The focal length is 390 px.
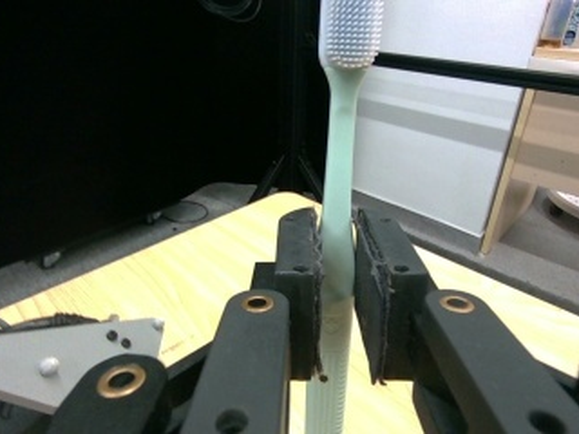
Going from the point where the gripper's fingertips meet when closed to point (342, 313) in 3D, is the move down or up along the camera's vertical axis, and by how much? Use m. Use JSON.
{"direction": "down", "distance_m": 0.018}

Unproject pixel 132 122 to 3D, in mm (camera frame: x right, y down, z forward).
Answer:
(-511, -311, 1298)

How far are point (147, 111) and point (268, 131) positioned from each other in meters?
0.53

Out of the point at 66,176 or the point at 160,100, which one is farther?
the point at 160,100

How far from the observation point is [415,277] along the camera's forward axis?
74mm

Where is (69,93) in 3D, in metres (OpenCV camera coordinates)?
(-0.628, -0.355, 1.138)

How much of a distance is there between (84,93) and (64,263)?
2.033 feet

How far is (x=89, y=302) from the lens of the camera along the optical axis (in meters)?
0.37

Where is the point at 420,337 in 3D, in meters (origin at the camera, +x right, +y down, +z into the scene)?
(0.024, 0.022, 0.072)

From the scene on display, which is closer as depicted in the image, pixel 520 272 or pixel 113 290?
pixel 113 290

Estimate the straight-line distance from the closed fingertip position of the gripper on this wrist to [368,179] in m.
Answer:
1.67

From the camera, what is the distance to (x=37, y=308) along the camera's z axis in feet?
1.19

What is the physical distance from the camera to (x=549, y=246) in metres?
1.55

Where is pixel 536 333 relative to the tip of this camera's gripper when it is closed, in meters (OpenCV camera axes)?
(0.206, 0.097, 0.227)

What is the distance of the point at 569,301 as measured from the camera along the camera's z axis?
1.27 meters

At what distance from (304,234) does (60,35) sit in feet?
4.11

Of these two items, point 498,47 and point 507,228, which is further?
point 507,228

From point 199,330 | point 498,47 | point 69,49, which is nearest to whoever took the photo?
point 199,330

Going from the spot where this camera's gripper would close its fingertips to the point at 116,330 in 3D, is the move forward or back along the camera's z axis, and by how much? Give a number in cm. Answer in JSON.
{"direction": "forward", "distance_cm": 5.9}

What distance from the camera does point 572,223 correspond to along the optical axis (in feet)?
5.68

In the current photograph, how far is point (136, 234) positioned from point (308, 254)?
1.63 metres

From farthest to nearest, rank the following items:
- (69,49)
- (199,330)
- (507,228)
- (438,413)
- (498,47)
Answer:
(507,228) > (498,47) > (69,49) > (199,330) > (438,413)

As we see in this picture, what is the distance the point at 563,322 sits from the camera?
351mm

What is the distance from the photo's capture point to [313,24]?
4.586 ft

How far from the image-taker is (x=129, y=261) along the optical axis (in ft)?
1.41

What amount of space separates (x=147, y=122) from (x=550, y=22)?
128.9 centimetres

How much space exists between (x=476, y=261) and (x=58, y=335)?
1.55 meters
